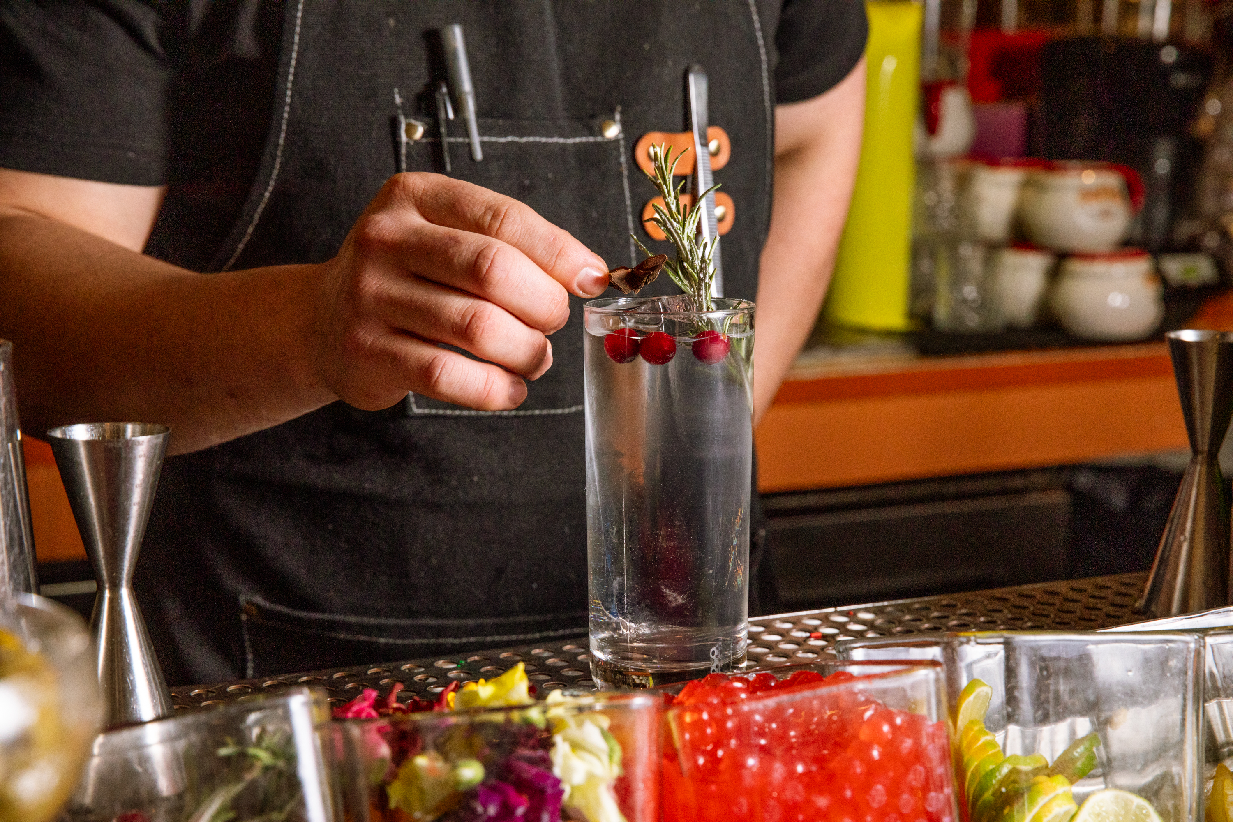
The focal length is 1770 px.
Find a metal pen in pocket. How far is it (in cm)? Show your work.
Position in the image: (462, 84)
Opposite edges: (450, 25), (479, 160)
Size in the image = √((479 − 450)² + (160 − 25)²) = 138 px
Actual size ≈ 7.0 cm
Depth = focal length × actual size / size in the image = 1770 × 7.0 / 138 = 89.8 cm
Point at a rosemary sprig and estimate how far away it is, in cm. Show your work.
Position in the image: (682, 232)
Opposite edges: (659, 146), (703, 310)
Size in the image = √((703 − 659)² + (310 − 146)²) = 170 px
Actual size ≈ 6.8 cm
Depth = focal length × actual size / size in the image = 1770 × 6.8 / 170 = 70.8 cm
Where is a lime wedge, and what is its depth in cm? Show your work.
Position in the image: (1001, 774)
Opposite edges: (968, 796), (1041, 756)
Size in the image = √((1041 − 968)² + (796 − 756)²) = 83 px
Actual size ≈ 2.8 cm
Depth = focal length × actual size / size in the image = 1770 × 2.8 / 83 = 59.7 cm
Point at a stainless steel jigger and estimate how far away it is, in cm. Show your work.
Position in the image: (114, 548)
Opposite edges: (104, 423), (133, 721)
Size in the image = √((133 − 104)² + (721 − 423)²) = 299 px
Actual size ≈ 10.7 cm
Depth = focal length × actual size / size in the image = 1770 × 10.7 / 299 = 63.3 cm
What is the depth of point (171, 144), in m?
0.916
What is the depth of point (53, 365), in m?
0.878
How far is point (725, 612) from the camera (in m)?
0.685
